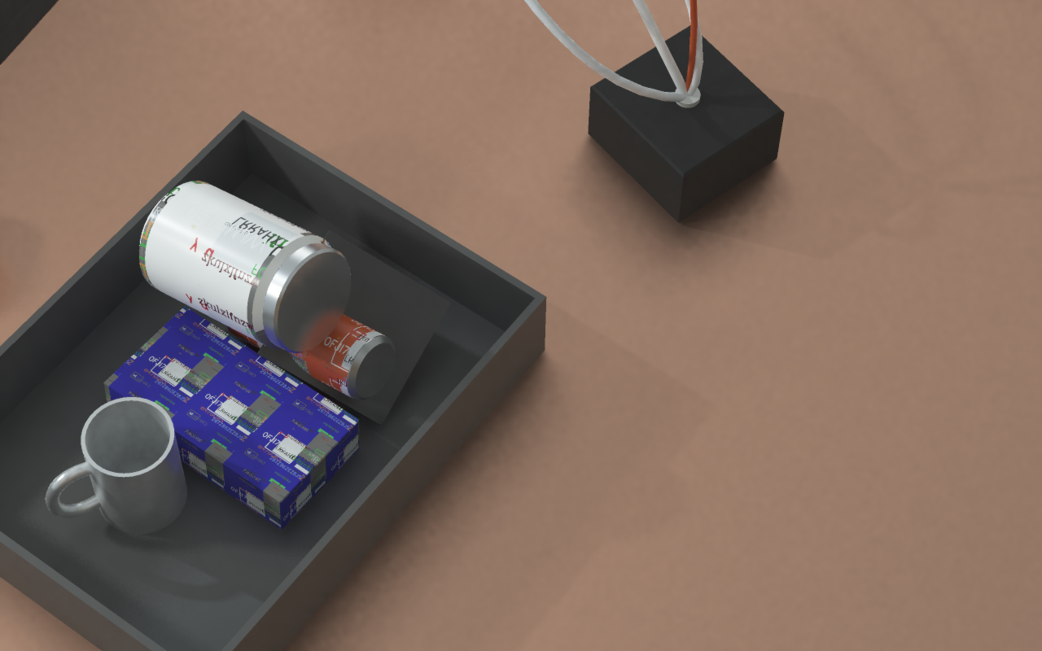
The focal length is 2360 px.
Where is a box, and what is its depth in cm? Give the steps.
Location: (239, 416)
Opposite edges: (137, 350), (328, 480)
Size in pixels = sqrt((328 - 137)^2 + (480 - 350)^2) = 231 px
Real size ≈ 17.8 cm
Distance from the camera = focal length * real size / size in pixels = 2360 * 17.8 / 231 = 181.9 cm
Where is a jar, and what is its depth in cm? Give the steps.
Location: (244, 267)
Opposite edges: (147, 218), (341, 315)
Size in pixels = sqrt((341 - 147)^2 + (315 - 218)^2) = 217 px
Real size ≈ 16.1 cm
Distance from the camera = focal length * real size / size in pixels = 2360 * 16.1 / 217 = 175.1 cm
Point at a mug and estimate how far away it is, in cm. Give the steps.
Location: (124, 450)
Opposite edges: (109, 523), (139, 398)
Size in pixels = sqrt((139 - 109)^2 + (523 - 398)^2) = 129 px
Real size ≈ 9.9 cm
Distance from the camera = focal length * real size / size in pixels = 2360 * 9.9 / 129 = 181.1 cm
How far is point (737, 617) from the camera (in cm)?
172.6
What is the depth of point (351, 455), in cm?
179.0
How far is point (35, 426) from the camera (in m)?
1.807
